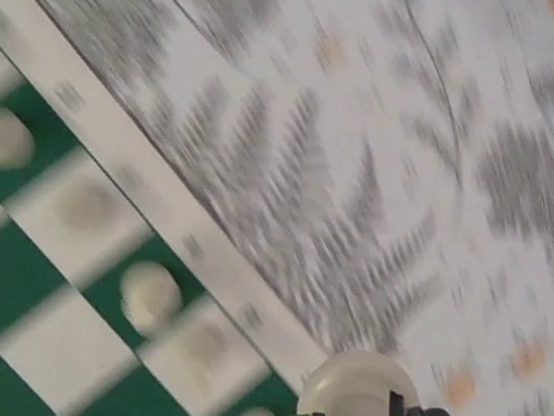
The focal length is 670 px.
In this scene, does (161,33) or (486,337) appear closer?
(161,33)

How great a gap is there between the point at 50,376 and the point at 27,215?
6.2 cm

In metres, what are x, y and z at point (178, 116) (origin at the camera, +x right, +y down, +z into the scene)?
(-0.037, -0.035, 0.265)

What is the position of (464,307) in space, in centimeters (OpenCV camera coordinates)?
(8.2, 4.4, 28.4)

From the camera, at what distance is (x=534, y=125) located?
28.1cm

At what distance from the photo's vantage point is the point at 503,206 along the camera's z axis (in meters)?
0.282

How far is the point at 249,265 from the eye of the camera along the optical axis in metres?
0.271

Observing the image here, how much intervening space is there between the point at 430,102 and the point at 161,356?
150 millimetres

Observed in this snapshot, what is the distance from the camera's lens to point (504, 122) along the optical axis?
0.279 m

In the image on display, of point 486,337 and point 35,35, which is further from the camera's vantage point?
point 486,337

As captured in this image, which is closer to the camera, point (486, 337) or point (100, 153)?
point (100, 153)

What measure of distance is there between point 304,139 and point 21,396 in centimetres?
14.7

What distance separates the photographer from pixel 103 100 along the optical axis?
261mm

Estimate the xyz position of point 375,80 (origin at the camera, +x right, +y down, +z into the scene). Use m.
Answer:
(0.041, -0.052, 0.272)

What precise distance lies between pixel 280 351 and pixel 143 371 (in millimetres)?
54

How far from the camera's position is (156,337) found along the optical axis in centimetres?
26.9

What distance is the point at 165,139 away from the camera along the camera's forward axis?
26.5 centimetres

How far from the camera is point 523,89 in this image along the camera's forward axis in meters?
0.279

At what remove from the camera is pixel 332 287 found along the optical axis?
10.92 inches

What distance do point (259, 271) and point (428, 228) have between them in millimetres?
74

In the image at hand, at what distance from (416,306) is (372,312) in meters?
0.019
